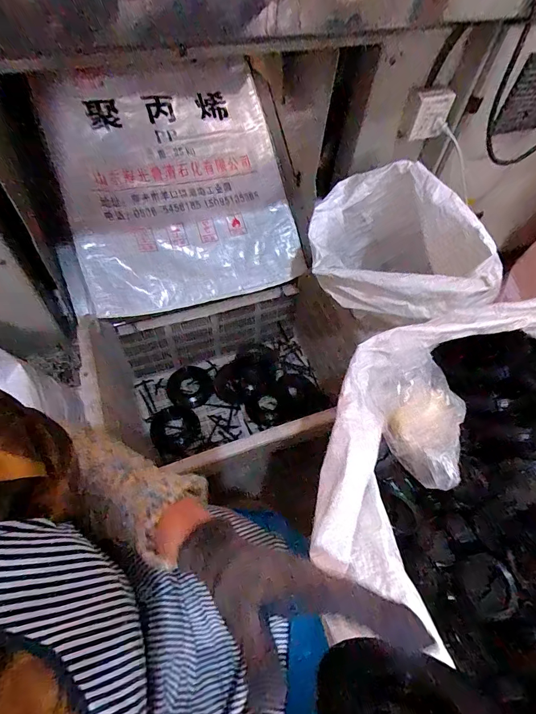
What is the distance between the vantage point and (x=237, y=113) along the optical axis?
93.8cm

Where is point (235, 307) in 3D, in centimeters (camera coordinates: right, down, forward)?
(-8.5, -13.0, 98.1)

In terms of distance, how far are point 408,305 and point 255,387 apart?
1.663ft

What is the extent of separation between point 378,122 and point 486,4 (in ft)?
0.76

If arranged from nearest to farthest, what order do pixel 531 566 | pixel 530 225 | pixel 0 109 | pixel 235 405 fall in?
pixel 531 566 < pixel 0 109 < pixel 235 405 < pixel 530 225

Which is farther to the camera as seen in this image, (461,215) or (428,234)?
(428,234)

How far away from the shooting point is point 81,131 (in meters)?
0.85

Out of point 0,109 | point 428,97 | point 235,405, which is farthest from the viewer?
point 235,405

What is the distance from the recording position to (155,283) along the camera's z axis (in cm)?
90.3

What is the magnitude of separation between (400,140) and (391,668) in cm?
91.6

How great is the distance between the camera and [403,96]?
29.00 inches

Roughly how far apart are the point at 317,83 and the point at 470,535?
93.8cm

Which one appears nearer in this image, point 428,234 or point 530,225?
point 428,234

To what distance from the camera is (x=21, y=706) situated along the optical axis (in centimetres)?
20.7

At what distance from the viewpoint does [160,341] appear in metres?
0.97

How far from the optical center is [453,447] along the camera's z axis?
0.43 meters

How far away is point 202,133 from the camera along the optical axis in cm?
89.4

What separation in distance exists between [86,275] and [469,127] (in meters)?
0.91

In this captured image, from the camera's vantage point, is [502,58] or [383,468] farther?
[502,58]

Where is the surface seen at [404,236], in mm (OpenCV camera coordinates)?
(353, -314, 962)

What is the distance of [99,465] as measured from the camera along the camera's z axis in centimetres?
36.5

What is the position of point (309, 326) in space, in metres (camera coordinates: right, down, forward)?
(0.124, -0.092, 1.097)

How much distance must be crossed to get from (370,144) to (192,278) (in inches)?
20.21
